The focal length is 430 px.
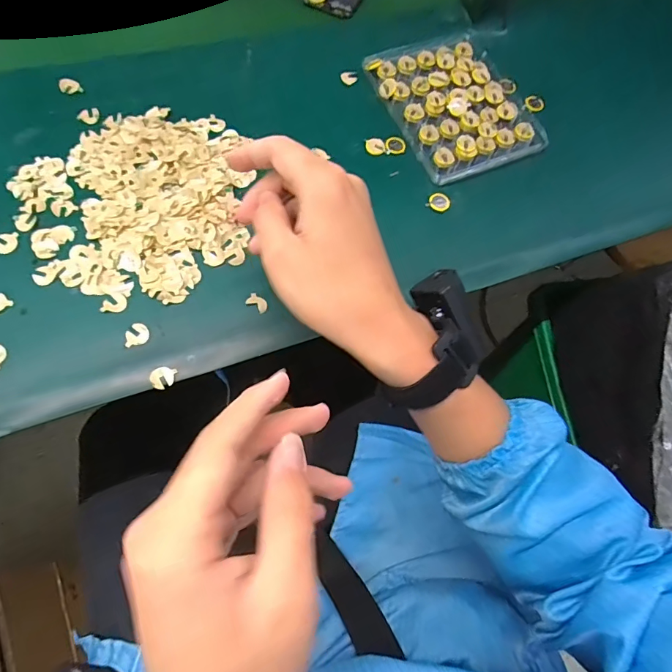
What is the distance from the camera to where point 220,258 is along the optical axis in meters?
0.381

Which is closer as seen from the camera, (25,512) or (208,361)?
(208,361)

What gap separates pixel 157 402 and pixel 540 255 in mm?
515

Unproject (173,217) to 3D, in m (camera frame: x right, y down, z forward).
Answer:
(-0.144, -0.105, 0.384)

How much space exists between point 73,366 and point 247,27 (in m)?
0.408

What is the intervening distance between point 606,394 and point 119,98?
578 mm

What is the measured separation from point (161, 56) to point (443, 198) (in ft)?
1.090

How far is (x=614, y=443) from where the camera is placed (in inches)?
17.46

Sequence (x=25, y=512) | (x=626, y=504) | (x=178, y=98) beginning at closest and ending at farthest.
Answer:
(x=626, y=504), (x=178, y=98), (x=25, y=512)

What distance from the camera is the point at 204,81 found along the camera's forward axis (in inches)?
17.54

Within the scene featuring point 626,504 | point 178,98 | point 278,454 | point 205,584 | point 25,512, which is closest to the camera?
point 205,584

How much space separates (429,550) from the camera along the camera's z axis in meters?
0.418

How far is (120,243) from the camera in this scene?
0.373 metres

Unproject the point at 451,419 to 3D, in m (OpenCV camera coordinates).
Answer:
(0.074, 0.054, 0.278)

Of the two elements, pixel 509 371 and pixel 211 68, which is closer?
pixel 211 68

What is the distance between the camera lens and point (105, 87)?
432 millimetres

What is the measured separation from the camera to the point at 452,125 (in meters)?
0.445

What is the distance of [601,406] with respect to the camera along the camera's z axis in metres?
0.463

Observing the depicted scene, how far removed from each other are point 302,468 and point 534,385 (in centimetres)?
53.2

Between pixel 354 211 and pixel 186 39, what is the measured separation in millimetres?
375

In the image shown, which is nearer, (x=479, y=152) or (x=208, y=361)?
(x=208, y=361)

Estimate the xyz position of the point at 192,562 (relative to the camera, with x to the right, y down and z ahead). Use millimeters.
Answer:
(-51, 80, 154)

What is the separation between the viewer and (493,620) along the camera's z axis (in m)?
0.356
